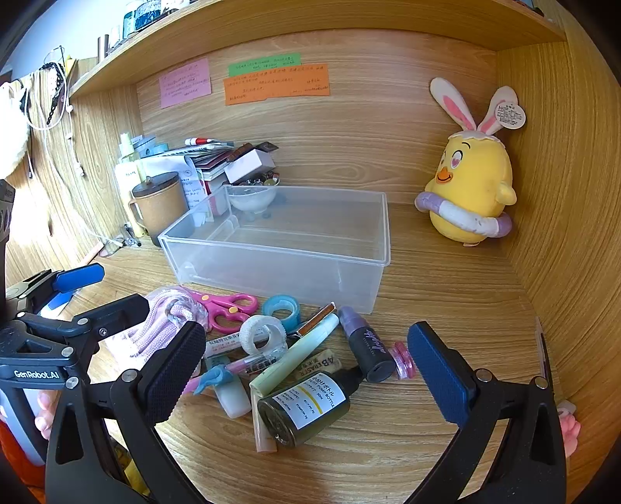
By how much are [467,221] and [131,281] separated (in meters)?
0.49

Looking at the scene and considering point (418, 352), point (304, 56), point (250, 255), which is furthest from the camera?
point (304, 56)

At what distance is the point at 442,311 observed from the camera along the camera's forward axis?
9.17 inches

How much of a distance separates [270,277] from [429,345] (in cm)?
18.2

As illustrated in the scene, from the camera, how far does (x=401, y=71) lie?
294 millimetres

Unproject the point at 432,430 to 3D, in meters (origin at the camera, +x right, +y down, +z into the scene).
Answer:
(0.101, 0.139, 0.134)

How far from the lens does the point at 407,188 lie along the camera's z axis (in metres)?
0.42

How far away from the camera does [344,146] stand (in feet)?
1.33

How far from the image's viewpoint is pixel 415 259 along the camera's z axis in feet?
1.01

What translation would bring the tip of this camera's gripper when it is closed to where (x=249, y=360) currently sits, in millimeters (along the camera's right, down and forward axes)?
(-46, 46, 46)

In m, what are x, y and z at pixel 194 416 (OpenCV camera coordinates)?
(-0.096, 0.137, 0.156)

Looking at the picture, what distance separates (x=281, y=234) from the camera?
37.5 cm

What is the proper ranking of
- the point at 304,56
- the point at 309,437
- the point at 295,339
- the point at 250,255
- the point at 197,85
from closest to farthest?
the point at 309,437 < the point at 295,339 < the point at 250,255 < the point at 304,56 < the point at 197,85

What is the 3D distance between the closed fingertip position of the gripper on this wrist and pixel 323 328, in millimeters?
90

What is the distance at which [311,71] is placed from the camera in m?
0.33

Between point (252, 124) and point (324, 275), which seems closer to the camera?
point (324, 275)

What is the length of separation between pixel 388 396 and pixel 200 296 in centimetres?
23.3

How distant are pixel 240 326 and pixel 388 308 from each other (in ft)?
0.52

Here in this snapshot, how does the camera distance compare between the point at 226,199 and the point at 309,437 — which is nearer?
the point at 309,437

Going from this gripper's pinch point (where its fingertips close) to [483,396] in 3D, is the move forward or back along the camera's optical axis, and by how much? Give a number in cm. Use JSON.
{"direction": "back", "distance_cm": 7.9}

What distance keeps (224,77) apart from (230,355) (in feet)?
1.59

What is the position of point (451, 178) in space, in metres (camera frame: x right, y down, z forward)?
(0.205, -0.112, 0.280)

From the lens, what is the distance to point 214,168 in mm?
389

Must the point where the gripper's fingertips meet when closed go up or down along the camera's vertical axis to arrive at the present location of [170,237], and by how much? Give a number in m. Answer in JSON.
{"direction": "up", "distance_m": 0.061}

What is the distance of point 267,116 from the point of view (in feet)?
1.31

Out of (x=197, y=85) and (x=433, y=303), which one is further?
(x=197, y=85)

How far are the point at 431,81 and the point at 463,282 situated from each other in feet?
1.11
